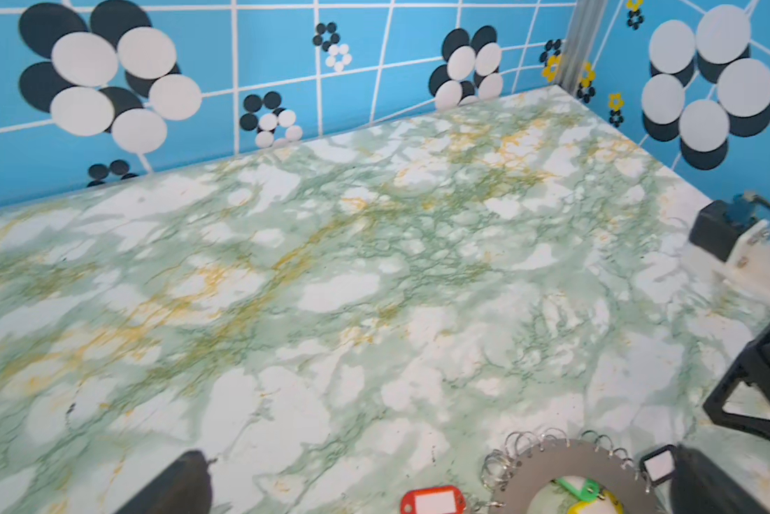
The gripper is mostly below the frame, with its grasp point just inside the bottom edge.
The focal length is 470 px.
> Estimate how far the black tag seen at (x=659, y=463) sits to the left or right of the gripper tips.
1. right by 19.2 centimeters 2. left by 19.2 centimeters
1
> Could you estimate how far the black tag seen at (x=659, y=463) is from the camera?
1. 71.3 centimeters 2. 39.9 centimeters
2
